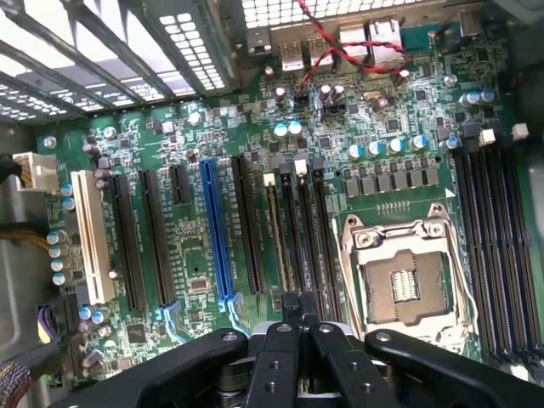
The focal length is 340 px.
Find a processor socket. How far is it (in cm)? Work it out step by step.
Location: (404, 286)
Edges: (353, 290), (463, 276)
Size in the image = sqrt((463 - 353)^2 + (290 - 276)^2) = 111 px
Actual size: about 7.3 cm
Distance = focal length * actual size / size in the image = 340 * 7.3 / 111 = 22.4 cm
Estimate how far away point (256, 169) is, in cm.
22.1
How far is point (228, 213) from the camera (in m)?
0.22
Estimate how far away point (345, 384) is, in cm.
7.7
